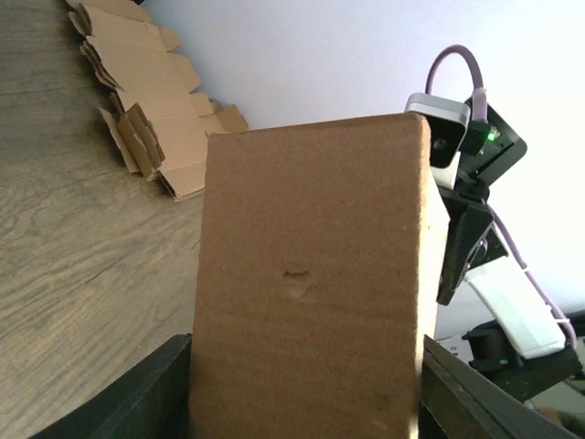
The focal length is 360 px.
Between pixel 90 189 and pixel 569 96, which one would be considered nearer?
pixel 90 189

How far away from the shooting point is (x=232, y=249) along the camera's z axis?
0.269ft

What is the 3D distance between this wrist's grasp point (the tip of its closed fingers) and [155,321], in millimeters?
443

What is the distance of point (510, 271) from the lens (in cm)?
38.4

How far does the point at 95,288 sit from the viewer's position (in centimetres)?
42.3

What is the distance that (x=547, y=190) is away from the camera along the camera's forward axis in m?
0.682

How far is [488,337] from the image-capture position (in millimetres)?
496

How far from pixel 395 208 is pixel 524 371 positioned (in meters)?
0.501

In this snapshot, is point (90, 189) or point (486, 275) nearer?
point (486, 275)

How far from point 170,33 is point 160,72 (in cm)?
11.8

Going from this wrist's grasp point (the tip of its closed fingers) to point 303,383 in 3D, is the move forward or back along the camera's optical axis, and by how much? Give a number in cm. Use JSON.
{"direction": "back", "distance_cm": 2.1}

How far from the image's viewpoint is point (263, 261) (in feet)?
0.259

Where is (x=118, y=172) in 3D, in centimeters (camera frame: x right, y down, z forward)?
(-25.8, -7.3, 51.5)

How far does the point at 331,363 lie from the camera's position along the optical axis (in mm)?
72

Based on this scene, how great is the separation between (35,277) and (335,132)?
0.415 m

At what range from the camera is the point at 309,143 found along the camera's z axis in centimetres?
7.8

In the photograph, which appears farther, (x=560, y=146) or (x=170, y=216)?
(x=560, y=146)

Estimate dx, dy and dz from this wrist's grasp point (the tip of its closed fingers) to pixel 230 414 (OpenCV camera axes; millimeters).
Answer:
(-15, 7, -17)

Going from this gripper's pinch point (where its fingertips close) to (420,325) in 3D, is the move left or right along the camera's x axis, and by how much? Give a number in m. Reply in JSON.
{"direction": "right", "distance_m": 0.024}

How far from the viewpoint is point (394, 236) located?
0.230ft

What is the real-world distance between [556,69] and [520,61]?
0.059 metres

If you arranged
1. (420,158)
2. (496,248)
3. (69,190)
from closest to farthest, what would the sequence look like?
1. (420,158)
2. (496,248)
3. (69,190)

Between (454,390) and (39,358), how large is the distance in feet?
1.359

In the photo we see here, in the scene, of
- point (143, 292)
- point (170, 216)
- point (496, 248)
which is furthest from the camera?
point (170, 216)

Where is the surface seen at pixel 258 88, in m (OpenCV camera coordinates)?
(-0.081, -0.285, 0.757)

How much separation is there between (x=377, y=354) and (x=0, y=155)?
471 mm

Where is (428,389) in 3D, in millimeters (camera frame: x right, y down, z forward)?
(26, 33, 71)
